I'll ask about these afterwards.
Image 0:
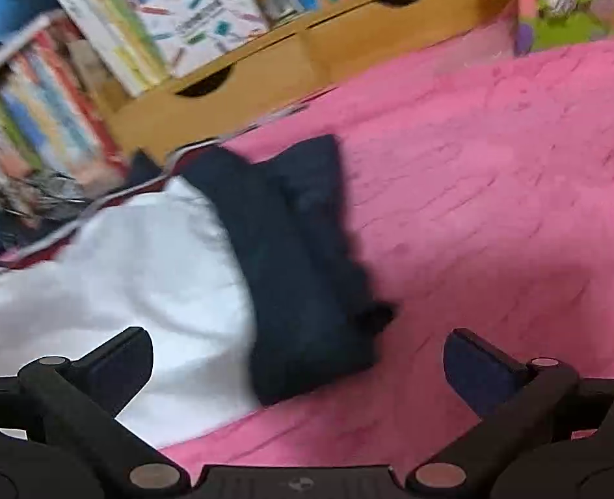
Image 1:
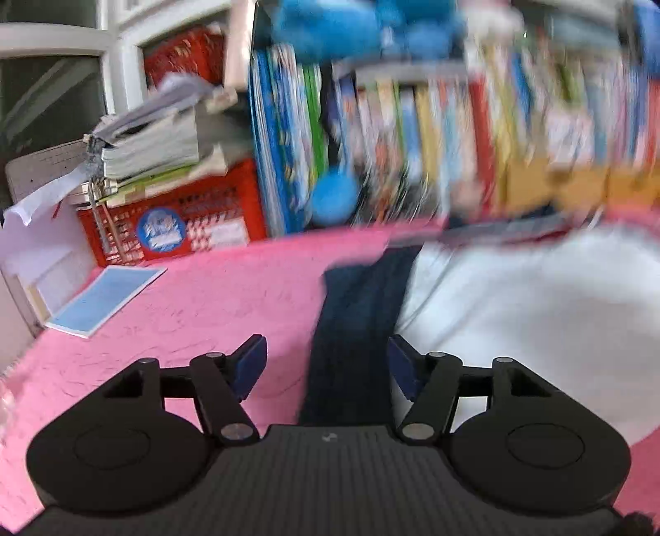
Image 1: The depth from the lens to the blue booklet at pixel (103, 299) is 0.375 m.
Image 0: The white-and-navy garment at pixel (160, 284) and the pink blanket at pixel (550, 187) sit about 0.227 m from each other.
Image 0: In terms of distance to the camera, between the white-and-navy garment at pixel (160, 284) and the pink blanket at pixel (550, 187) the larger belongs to the white-and-navy garment.
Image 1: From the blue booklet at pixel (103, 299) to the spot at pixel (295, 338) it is 0.337 m.
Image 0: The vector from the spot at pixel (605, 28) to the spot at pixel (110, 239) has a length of 0.417 m.
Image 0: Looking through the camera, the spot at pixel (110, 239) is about 0.327 m away.
